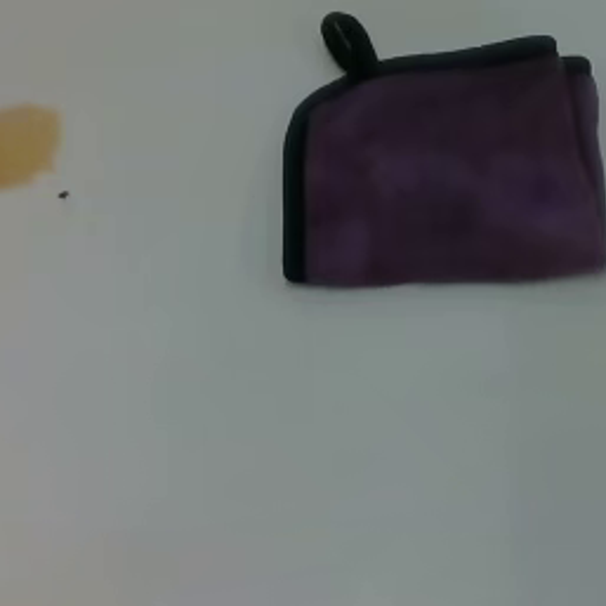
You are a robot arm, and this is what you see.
For the purple rag, the width is 12.6 cm.
The depth of the purple rag is 57.5 cm.
From where the picture was taken, the stain @ column 1, row 147 is about 59.7 cm away.
